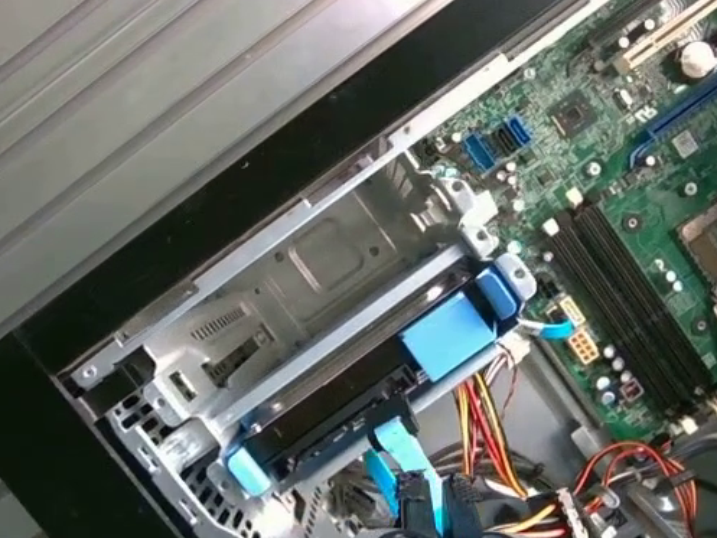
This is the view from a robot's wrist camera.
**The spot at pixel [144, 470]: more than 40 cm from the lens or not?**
no

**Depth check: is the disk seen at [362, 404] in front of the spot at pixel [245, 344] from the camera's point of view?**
yes

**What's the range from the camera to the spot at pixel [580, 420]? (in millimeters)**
around 351 mm

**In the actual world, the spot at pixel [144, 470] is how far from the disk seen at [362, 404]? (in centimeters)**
around 7.6 cm

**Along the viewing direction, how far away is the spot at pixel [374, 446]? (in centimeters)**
around 21.0 cm

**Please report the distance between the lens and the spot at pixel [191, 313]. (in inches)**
around 10.2 in

